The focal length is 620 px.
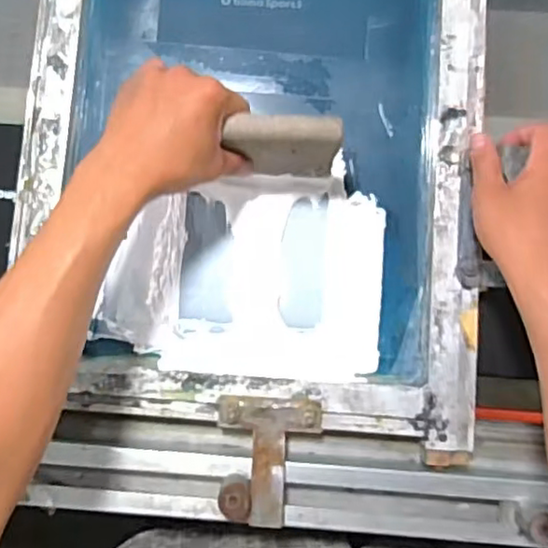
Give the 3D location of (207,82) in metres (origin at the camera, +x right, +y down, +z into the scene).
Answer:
(-0.045, -0.130, 0.402)

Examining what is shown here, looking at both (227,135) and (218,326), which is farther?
(218,326)

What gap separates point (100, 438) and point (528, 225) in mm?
383

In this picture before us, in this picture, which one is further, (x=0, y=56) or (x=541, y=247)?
(x=0, y=56)

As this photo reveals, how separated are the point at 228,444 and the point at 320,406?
0.285 feet

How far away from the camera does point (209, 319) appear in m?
0.541

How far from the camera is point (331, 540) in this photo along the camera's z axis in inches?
23.00

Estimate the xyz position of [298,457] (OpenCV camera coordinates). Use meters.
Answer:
(0.019, 0.150, 0.543)

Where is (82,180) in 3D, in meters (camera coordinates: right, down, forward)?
(-0.119, -0.058, 0.374)

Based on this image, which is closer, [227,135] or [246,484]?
[227,135]

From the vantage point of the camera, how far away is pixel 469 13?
1.691 ft

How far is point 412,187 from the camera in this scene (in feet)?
1.769

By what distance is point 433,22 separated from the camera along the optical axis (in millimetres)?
537

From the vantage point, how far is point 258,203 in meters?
0.541

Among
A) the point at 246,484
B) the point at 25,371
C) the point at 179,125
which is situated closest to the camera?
the point at 25,371

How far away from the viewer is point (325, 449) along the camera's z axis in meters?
0.551

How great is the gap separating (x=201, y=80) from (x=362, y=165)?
193mm

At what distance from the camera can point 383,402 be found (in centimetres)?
52.2

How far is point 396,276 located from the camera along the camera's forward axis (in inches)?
21.34

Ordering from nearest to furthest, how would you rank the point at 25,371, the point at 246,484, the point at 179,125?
the point at 25,371
the point at 179,125
the point at 246,484

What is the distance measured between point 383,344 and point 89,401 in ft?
0.819

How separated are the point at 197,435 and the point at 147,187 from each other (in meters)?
0.248

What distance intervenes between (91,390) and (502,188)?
359 mm
